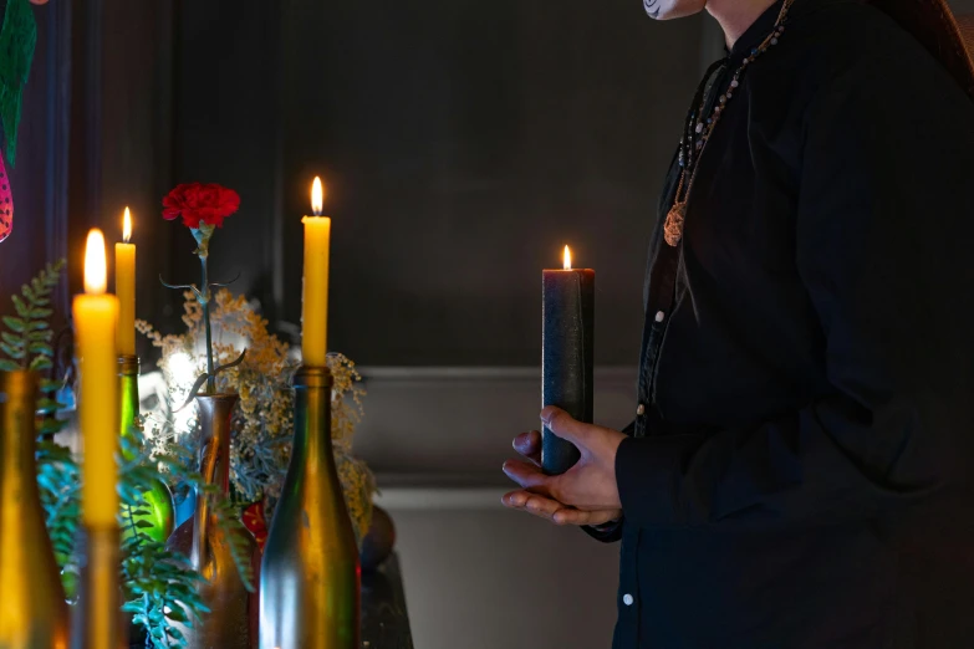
Give the 3D distance separating the yellow taper candle seen at (97,387) and the dark blue candle seen at (566,356).
(1) 52 cm
(2) 16 cm
(3) 29 cm
1
check: width of the yellow taper candle seen at (97,387) < 5 cm?
(1) No
(2) Yes
2
What's the dark blue candle seen at (566,356)'s width?
(1) 4 cm
(2) 3 cm
(3) 7 cm
1
Any idea how wide the shirt cuff seen at (653,478) is?
(1) 6 cm
(2) 10 cm
(3) 2 cm
(4) 3 cm
1
